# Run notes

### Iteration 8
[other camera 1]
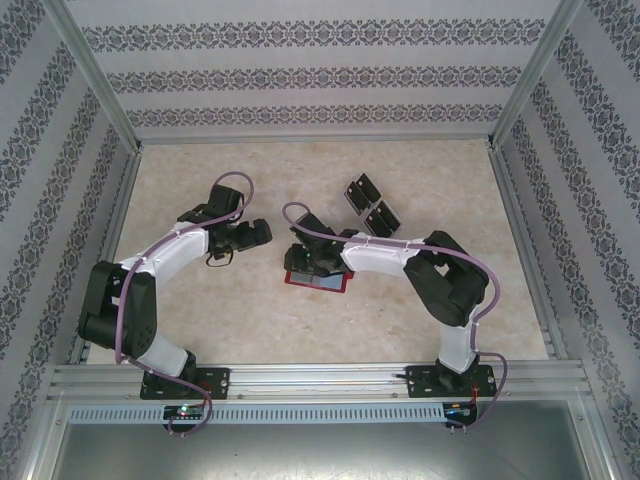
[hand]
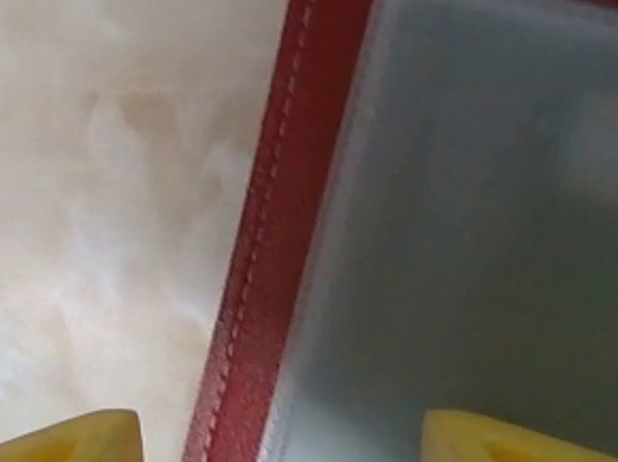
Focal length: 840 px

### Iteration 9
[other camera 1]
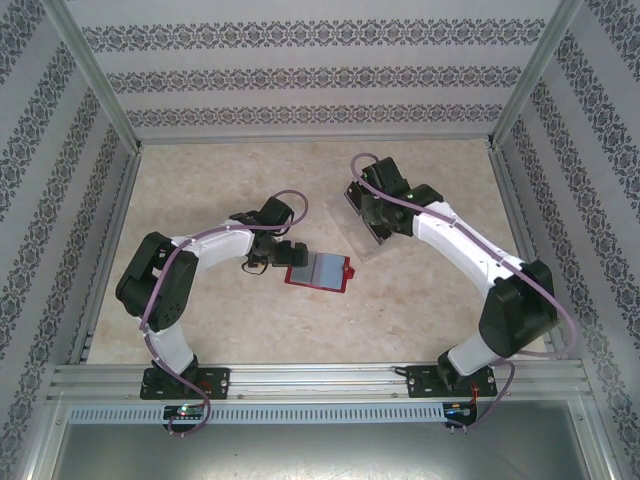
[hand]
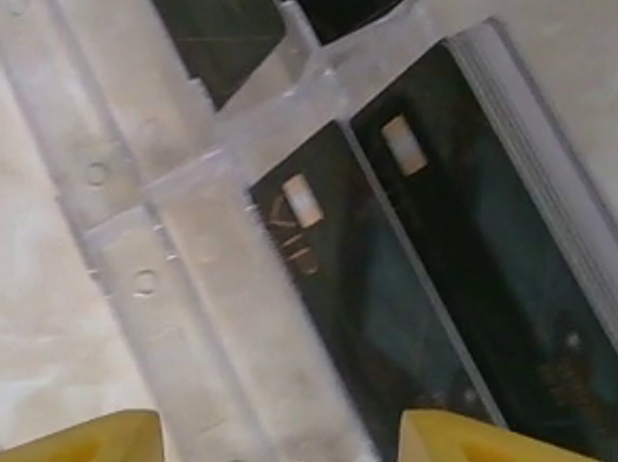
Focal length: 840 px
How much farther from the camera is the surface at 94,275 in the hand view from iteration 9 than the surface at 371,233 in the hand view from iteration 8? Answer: 6.1 in
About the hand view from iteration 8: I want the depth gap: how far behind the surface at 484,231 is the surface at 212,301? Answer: ~1.3 in
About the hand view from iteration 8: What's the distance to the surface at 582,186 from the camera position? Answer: ~3.5 in
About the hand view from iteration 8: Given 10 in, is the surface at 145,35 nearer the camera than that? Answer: Yes
